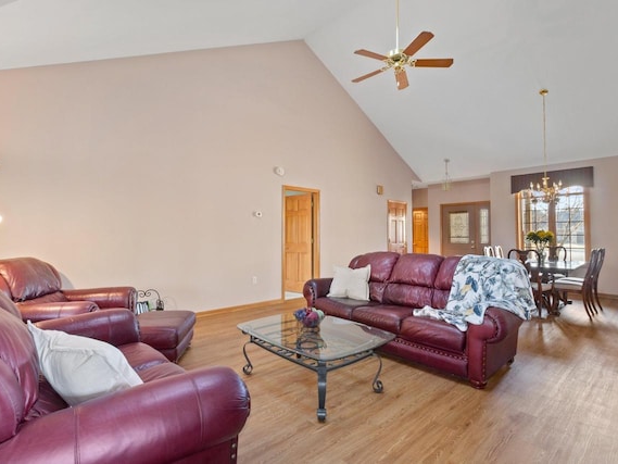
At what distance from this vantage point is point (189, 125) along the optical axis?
4.51 meters

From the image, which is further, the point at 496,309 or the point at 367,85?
the point at 367,85

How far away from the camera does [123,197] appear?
399 cm

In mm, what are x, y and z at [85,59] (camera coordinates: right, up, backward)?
(-2439, 1881, -3612)

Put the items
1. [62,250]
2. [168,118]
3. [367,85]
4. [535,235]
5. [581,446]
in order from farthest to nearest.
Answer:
[367,85]
[535,235]
[168,118]
[62,250]
[581,446]

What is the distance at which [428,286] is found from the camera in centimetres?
334

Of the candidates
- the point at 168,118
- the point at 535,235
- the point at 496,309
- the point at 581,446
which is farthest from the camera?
the point at 535,235

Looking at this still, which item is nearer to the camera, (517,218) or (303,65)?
(303,65)

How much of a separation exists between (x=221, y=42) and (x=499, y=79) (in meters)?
4.14

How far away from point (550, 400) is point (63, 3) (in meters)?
4.43

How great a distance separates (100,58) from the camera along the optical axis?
3691mm

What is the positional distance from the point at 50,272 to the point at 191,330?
1.45 m

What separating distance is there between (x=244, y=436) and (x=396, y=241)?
6.42m

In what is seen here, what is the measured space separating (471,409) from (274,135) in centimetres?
452

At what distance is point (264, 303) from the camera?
528 cm

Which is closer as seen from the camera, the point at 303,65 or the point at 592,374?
the point at 592,374

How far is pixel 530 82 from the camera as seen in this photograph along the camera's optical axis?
4.96 m

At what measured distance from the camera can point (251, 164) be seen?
514cm

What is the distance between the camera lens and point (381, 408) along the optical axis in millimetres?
2209

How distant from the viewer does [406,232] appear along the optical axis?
8.12 meters

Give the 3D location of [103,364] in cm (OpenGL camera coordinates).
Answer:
(-75, -48, -121)

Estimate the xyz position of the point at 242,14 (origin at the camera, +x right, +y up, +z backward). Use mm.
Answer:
(-767, 2508, -3845)

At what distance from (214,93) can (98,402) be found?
179 inches
